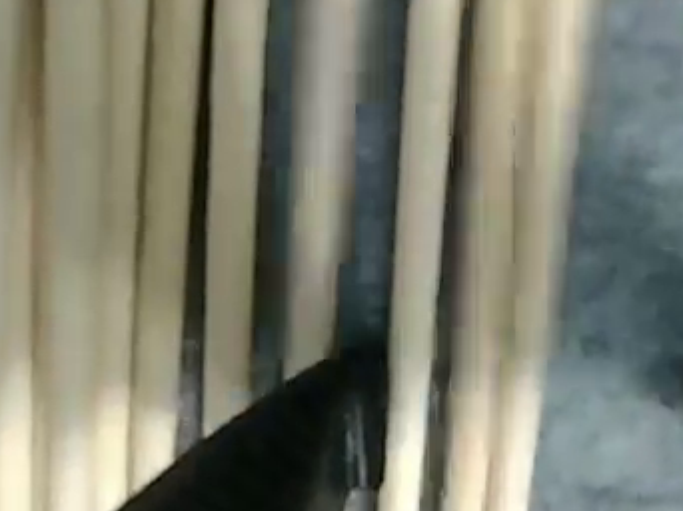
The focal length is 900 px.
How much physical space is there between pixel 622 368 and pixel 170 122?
64mm

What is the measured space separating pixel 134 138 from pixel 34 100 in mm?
13

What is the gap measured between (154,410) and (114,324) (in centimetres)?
1.3

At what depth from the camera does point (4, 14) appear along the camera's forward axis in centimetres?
10.4

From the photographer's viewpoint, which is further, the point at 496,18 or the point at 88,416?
the point at 88,416

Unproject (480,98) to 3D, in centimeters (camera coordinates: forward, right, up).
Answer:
(10.3, 1.6, 1.8)

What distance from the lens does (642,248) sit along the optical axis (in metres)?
0.109

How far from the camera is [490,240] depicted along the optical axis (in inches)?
4.28

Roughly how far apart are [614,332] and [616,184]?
20 mm

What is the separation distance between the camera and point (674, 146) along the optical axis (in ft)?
0.340

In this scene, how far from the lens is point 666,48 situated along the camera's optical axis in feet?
0.327

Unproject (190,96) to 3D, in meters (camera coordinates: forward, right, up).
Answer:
(0.107, -0.017, 0.019)

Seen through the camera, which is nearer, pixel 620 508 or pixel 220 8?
pixel 220 8

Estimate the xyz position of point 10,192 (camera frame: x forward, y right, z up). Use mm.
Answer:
(111, -39, 8)

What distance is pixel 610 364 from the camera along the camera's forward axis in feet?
0.377

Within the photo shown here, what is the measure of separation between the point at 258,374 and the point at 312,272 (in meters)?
0.018

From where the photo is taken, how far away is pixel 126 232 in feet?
0.370

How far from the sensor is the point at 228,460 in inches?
3.95

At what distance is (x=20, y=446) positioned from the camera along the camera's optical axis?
0.124m
